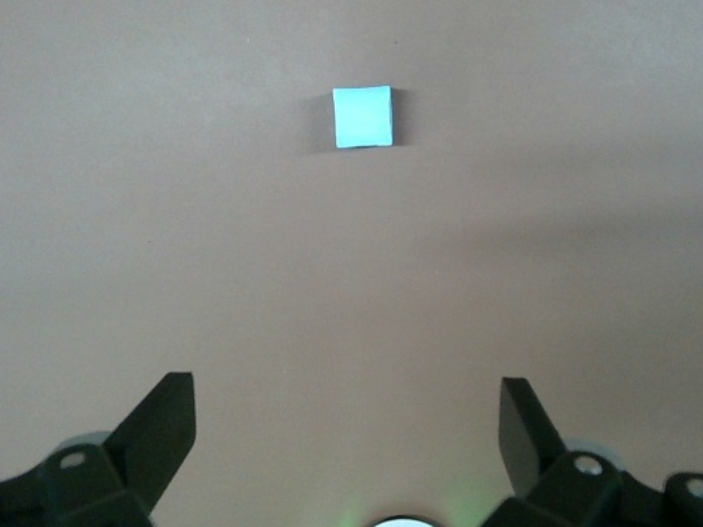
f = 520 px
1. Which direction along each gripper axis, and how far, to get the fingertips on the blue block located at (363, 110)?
left 8 mm; up 133 mm; forward 386 mm
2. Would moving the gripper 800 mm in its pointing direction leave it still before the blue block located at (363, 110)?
no
